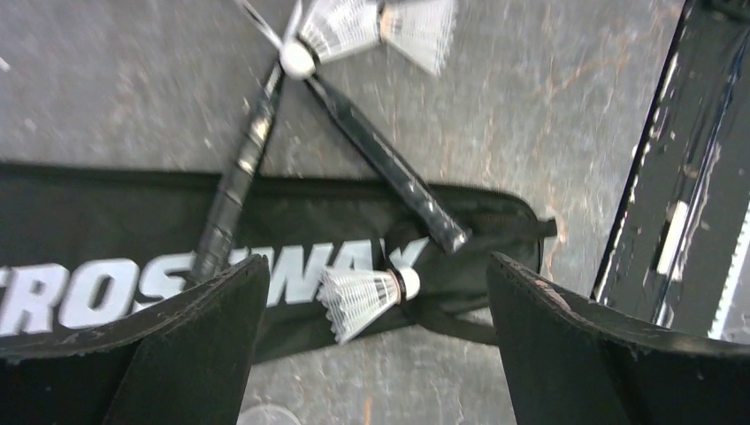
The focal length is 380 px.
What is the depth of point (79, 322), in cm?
28.7
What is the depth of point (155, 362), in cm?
7.3
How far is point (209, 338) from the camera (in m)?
0.095
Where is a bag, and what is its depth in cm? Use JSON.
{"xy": [100, 227], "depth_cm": 30.3}
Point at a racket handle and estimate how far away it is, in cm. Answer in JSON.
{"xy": [384, 158], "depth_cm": 30.9}
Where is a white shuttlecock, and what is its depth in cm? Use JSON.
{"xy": [417, 22], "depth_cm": 31.6}
